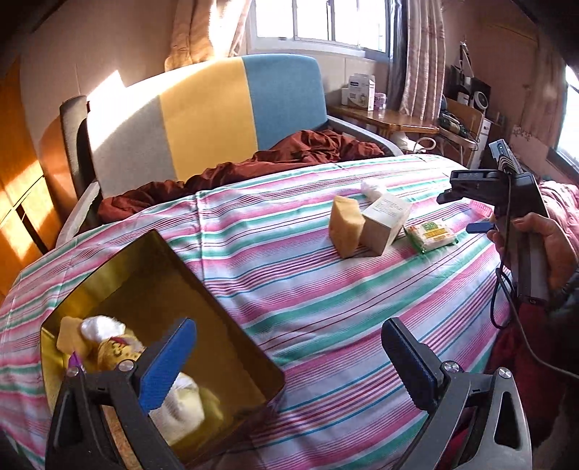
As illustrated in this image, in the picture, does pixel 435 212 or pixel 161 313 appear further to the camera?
pixel 435 212

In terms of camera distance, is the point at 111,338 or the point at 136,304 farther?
the point at 136,304

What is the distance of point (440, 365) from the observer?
6.2 cm

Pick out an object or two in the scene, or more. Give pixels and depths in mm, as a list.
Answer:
- gold tray (217, 325): 238 mm
- green cracker packet (431, 235): 312 mm
- yellow toy (116, 349): 150 mm
- white box (385, 222): 284 mm
- yellow sponge (346, 226): 277 mm
- striped chair (203, 109): 734 mm

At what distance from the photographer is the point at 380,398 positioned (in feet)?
0.559

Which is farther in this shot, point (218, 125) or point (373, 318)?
point (218, 125)

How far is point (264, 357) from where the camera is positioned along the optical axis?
165 millimetres

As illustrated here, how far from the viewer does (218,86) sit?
707 millimetres

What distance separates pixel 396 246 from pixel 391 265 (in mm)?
46

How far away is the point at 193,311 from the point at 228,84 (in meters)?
0.928

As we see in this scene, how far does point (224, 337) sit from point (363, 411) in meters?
0.167

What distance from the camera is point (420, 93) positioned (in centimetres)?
112.9

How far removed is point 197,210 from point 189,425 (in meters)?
0.363

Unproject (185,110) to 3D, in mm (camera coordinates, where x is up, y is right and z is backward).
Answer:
(593, -427, -708)

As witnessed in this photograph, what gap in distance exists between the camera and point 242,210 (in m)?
0.388

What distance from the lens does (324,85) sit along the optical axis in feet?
3.654

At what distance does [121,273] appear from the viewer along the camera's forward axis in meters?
0.271

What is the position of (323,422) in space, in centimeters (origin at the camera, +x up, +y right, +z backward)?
(-15.8, 3.3, -16.1)
